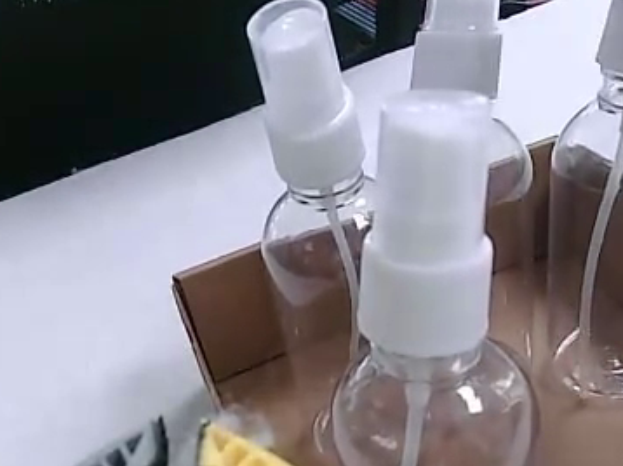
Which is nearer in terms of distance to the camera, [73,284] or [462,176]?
[462,176]

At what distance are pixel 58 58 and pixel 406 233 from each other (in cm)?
39.8

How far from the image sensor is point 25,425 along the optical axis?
26.3 centimetres

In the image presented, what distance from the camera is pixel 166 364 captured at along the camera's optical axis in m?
0.28

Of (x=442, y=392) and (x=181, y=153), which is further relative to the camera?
(x=181, y=153)

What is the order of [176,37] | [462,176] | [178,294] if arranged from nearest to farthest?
[462,176], [178,294], [176,37]

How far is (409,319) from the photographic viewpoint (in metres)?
0.14

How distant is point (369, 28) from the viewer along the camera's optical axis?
577mm

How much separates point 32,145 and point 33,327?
229 mm

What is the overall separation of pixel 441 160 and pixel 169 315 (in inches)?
7.74

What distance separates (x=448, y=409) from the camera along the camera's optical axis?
0.15 metres

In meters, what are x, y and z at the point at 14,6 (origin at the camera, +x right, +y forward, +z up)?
(-0.170, 0.444, 0.131)

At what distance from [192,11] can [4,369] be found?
0.959 feet

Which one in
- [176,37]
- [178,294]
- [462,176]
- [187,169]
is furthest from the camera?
[176,37]

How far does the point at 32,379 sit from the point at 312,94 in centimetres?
17.2

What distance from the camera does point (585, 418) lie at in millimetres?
243

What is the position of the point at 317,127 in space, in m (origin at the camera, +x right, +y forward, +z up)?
(0.001, 0.173, 0.023)

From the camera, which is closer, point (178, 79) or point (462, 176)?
point (462, 176)

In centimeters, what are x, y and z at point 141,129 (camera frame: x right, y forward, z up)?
(-11.5, 52.8, 7.1)

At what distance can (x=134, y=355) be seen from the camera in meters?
0.28

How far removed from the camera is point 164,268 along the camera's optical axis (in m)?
0.32

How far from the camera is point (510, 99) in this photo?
1.265 ft
